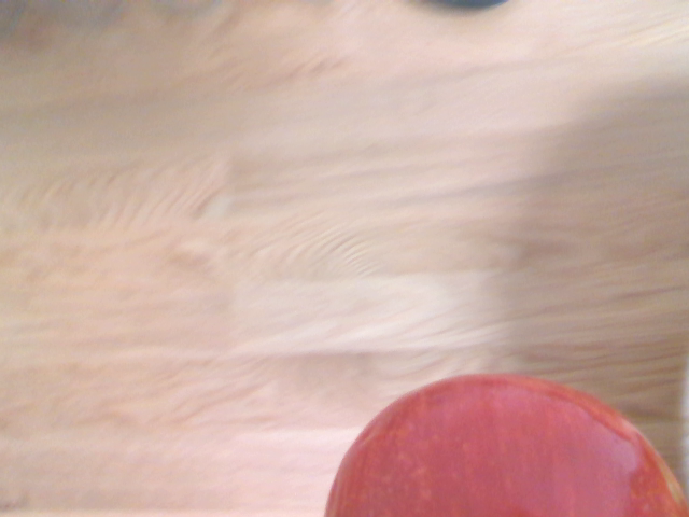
Query: So how far away from us is the tabletop at (324, 260) in this picture? Round it.
Result: 0.45 metres.
Query: Where along the depth axis is the surface at (146, 459), counting from the camera? Round it.
Result: 0.44 metres.
Query: The surface at (278, 181) is how far from the camera? Round it.
Result: 0.46 metres.
Query: What's the distance from my viewpoint to the surface at (338, 67)? Round it.
Result: 0.47 metres.
Query: Tell me if the surface at (301, 73) is beyond 1 metre from the camera. Answer yes or no.
Result: No.
Query: please estimate depth for the surface at (228, 136)
Round it.
Result: 0.47 metres.
